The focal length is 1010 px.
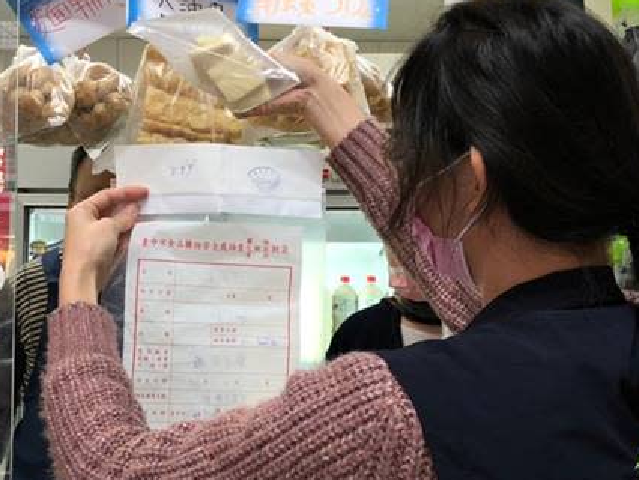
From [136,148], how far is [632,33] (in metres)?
0.91

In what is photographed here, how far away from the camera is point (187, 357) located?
4.47 ft

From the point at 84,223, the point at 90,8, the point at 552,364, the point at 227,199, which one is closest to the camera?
the point at 552,364

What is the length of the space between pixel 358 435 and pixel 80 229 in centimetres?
51

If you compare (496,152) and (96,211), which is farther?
(96,211)

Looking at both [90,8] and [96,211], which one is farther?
[90,8]

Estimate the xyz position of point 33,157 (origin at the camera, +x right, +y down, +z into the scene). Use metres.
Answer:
(-0.51, -0.15, 1.76)

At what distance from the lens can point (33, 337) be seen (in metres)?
1.82

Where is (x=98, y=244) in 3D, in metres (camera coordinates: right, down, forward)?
(-0.25, 0.01, 1.14)

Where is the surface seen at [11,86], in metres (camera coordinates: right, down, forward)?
(-0.49, -0.24, 1.59)

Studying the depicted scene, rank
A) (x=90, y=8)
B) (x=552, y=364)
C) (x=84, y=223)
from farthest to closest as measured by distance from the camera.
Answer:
1. (x=90, y=8)
2. (x=84, y=223)
3. (x=552, y=364)

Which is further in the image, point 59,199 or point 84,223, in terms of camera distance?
point 59,199

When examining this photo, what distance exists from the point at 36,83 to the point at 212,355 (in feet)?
1.80

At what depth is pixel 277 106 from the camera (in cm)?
136

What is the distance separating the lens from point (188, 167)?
137 centimetres

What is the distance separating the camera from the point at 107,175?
159 centimetres

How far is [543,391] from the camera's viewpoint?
0.81 metres

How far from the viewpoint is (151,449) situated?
0.84 metres

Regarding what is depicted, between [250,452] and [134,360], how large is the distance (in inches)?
23.4

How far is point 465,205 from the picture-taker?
0.94 metres

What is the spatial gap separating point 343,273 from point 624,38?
2.22 ft

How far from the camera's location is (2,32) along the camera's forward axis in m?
1.65

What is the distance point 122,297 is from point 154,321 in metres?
0.05
